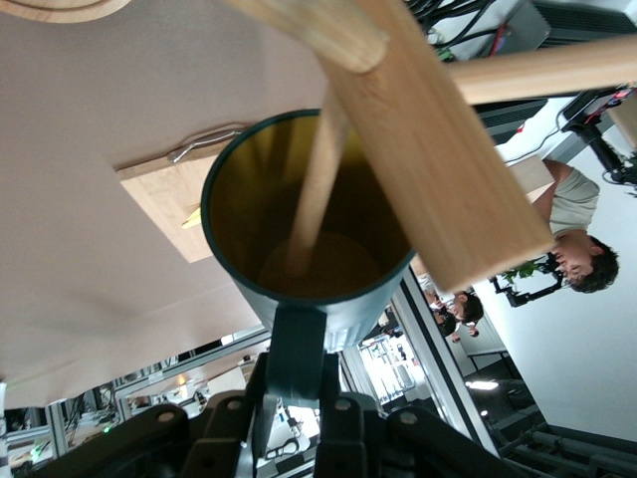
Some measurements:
Looking at this photo, what's the depth of the peg @ 318,190, in centimeters? Digits only.
12.9

i need the depth for the point at 84,51
Answer in centimeters. Digits only.
30.5

Work out how far the point at 453,101 is from the camera's viewpoint. Answer in centimeters. Digits only.
7.8

Which is at a greater distance from the camera, the point at 187,54 or the point at 593,191?
point at 593,191

From the camera's point of view, which is nearer: the point at 187,41 or the point at 419,304?
point at 187,41

At what distance from the camera does the point at 266,71 appear, in centimeters? Digits only.
40.2

